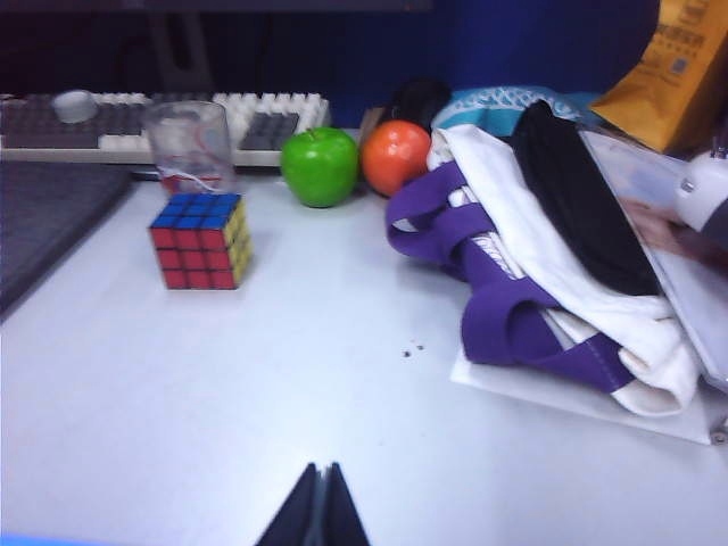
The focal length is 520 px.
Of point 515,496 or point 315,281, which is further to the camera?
point 315,281

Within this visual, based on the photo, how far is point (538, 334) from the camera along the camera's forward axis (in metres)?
0.31

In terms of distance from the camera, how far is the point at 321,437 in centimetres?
29.5

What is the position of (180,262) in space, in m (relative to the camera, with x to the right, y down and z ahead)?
(-0.147, -0.007, 0.401)

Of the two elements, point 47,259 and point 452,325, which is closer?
point 452,325

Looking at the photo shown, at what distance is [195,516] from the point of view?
257 millimetres

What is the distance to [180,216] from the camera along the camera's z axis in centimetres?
39.7

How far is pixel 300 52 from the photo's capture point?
26.22 inches

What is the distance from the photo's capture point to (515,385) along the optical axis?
0.32 m

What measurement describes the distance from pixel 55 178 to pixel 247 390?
1.216ft

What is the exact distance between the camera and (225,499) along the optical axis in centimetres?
26.4

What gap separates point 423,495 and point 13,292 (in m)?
0.34

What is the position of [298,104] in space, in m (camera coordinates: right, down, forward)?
(-0.087, -0.203, 0.629)

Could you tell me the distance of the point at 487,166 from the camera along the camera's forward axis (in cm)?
41.9

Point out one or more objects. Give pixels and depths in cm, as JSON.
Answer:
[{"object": "cube", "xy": [200, 239], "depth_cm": 38.8}]

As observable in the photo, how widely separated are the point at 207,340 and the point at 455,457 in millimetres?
188

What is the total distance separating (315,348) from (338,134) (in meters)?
0.24

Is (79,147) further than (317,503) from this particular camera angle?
Yes
